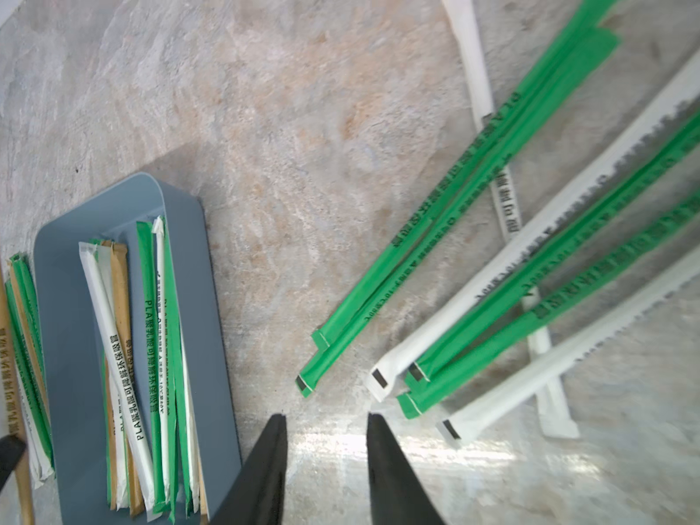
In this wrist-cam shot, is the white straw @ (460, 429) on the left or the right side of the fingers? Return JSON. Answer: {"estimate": "right"}
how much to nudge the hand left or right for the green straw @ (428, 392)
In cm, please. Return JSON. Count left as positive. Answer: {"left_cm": -5.0}
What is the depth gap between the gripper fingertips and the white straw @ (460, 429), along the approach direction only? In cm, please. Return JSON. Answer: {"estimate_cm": 4.0}
